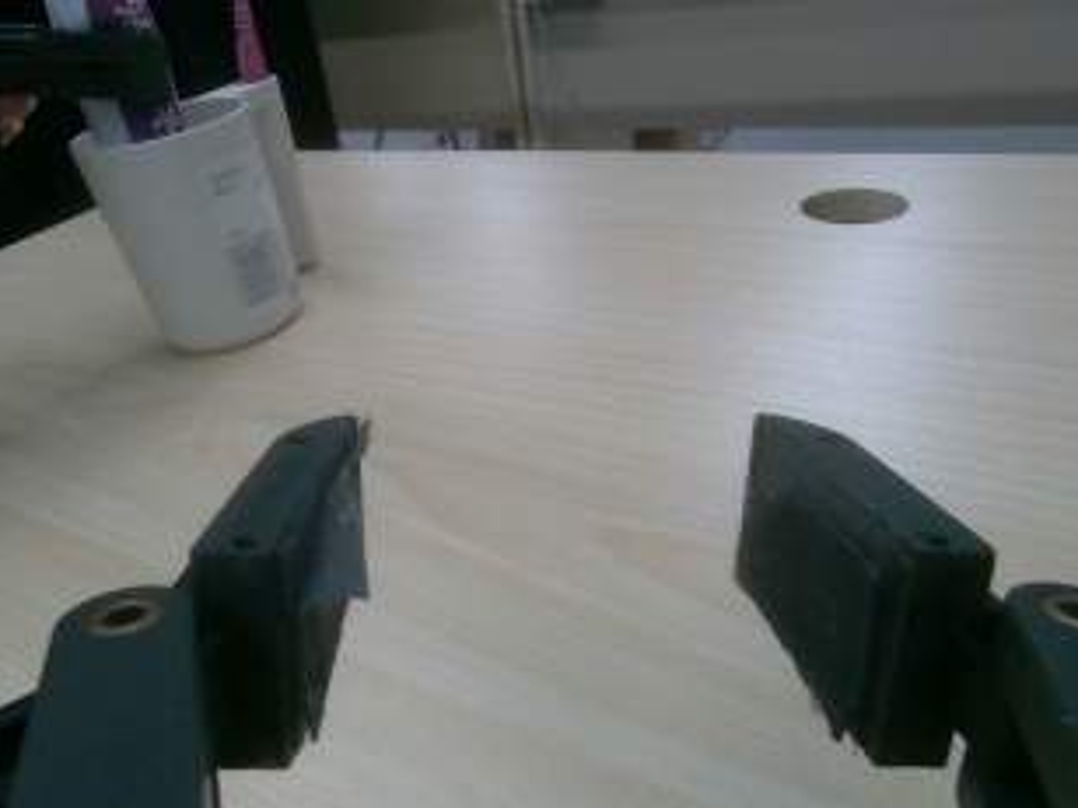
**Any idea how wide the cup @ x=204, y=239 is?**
I'd say 69 millimetres.

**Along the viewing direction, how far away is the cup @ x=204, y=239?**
Somewhere near 321 millimetres.

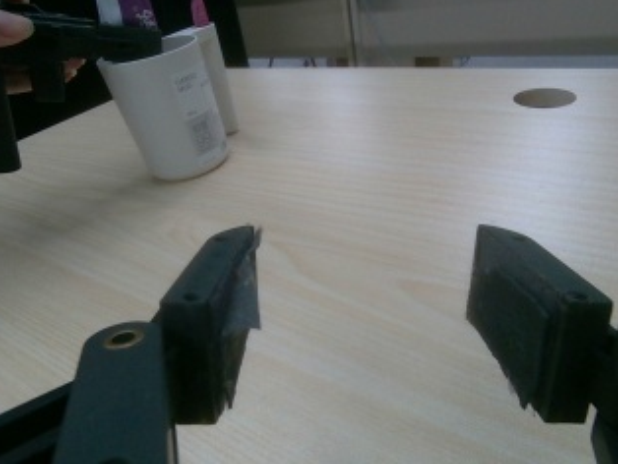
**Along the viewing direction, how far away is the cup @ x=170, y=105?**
Somewhere near 313 millimetres.

